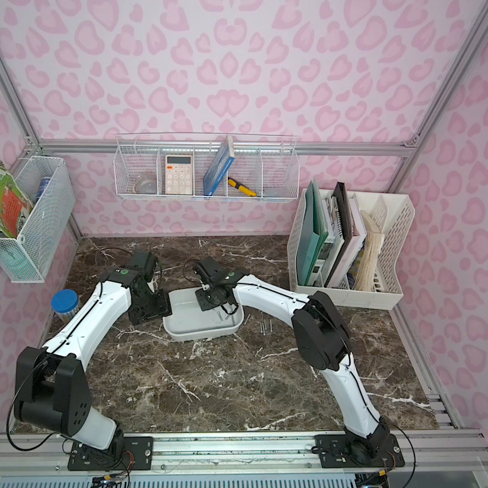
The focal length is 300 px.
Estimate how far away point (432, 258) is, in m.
0.946
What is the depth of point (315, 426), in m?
0.790
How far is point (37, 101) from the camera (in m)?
0.878
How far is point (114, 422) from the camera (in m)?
0.651
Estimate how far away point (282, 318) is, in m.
0.628
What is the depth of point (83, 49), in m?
0.789
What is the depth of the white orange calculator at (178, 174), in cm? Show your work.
Physical size ≈ 12.7 cm
Edges: (178, 154), (178, 194)
Size in the image = 194 - 154 = 40 px
Distance from the camera = focal length × physical size / size in the image = 300 × 12.7 / 40 = 95.2 cm
